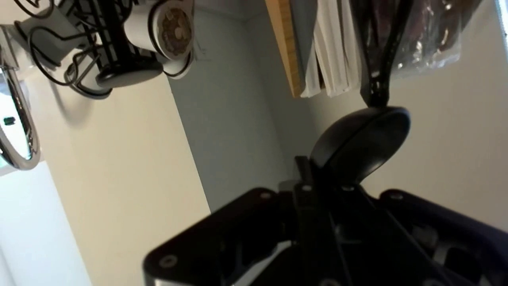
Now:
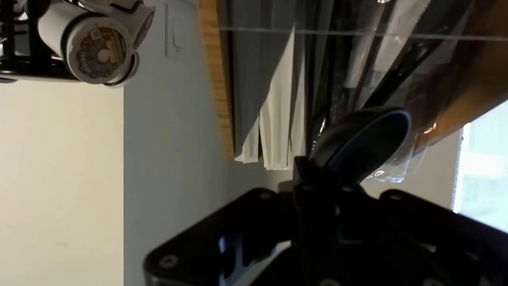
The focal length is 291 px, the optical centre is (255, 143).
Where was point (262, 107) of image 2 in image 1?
[314, 28]
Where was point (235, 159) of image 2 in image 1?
[301, 95]
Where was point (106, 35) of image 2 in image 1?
[176, 15]
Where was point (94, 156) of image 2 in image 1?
[167, 166]
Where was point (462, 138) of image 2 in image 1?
[505, 34]
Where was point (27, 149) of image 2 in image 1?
[110, 182]
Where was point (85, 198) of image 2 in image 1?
[171, 206]
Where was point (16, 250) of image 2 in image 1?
[128, 271]
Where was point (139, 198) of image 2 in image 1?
[216, 191]
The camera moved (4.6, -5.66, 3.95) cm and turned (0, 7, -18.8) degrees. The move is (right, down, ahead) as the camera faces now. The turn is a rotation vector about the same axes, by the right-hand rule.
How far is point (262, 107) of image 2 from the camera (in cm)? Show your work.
Match in image 1: (314, 28)
Lens distortion: small
Without the rotation = (314, 28) rotated by (0, -7, 18.8) degrees = (311, 50)
Shift in y = 50 - 107 = -57 px
Pixels from centre = 50 - 143 = -93 px
Depth = (focal length * move down - pixels from centre * move ahead) / shift = (291 * (-5.66) - (-93) * 3.95) / (-57) = (-1647.06 - (-367.35)) / (-57) = -1279.71 / (-57) = 22.5 cm
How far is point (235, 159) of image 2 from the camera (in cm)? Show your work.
Match in image 1: (301, 95)
Lens distortion: small
Without the rotation = (301, 95) rotated by (0, -7, 18.8) degrees = (278, 107)
Shift in y = 107 - 159 = -52 px
Pixels from centre = 107 - 143 = -36 px
Depth = (focal length * move down - pixels from centre * move ahead) / shift = (291 * (-5.66) - (-36) * 3.95) / (-52) = (-1647.06 - (-142.2)) / (-52) = -1504.86 / (-52) = 28.9 cm
